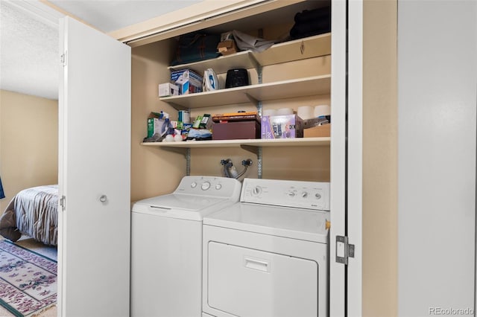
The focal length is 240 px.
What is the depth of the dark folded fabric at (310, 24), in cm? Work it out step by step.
Opposite edges: (290, 30), (330, 23)
Physical size ~ 28.1 cm
Apparent size = sqrt((330 - 290)**2 + (30 - 23)**2) = 41 px
Depth = focal length * physical size / apparent size = 240 * 28.1 / 41 = 164.5 cm
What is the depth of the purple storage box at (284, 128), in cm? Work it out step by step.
Opposite edges: (260, 127), (303, 125)
Physical size ~ 28.4 cm
Apparent size = sqrt((303 - 260)**2 + (127 - 125)**2) = 43 px
Depth = focal length * physical size / apparent size = 240 * 28.4 / 43 = 158.5 cm
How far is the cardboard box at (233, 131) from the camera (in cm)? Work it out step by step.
Opposite edges: (211, 130), (260, 129)
Physical size ~ 35.4 cm
Apparent size = sqrt((260 - 211)**2 + (130 - 129)**2) = 49 px
Depth = focal length * physical size / apparent size = 240 * 35.4 / 49 = 173.4 cm
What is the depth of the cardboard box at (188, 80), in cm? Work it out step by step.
Opposite edges: (170, 79), (202, 79)
Physical size ~ 27.8 cm
Apparent size = 202 - 170 = 32 px
Depth = focal length * physical size / apparent size = 240 * 27.8 / 32 = 208.5 cm
